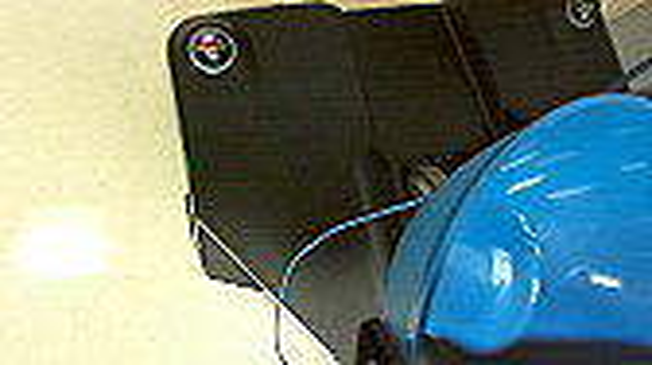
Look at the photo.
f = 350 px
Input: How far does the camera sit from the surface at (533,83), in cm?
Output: About 49.7cm
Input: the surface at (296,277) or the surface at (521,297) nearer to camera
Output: The surface at (521,297)
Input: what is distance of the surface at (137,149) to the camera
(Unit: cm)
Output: About 67.7cm
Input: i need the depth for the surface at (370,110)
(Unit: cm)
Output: About 46.9cm
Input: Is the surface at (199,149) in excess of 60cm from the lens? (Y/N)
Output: N
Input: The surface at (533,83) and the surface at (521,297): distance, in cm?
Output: About 41.8cm
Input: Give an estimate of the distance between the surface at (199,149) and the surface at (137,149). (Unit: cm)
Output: About 34.9cm
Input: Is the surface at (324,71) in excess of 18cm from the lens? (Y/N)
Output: Y
